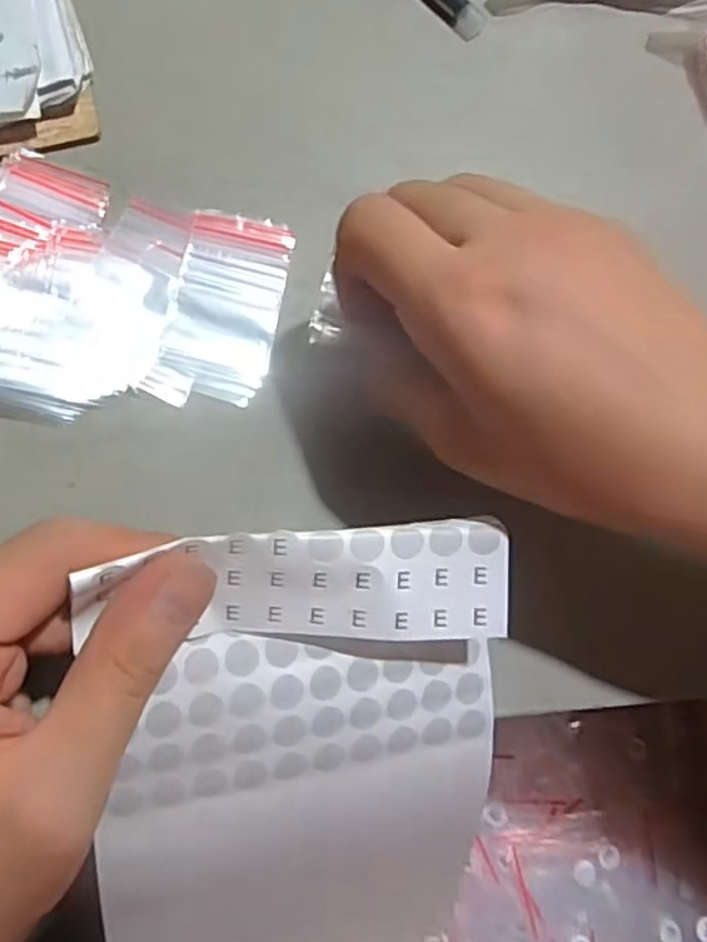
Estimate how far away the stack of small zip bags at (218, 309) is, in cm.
26.8
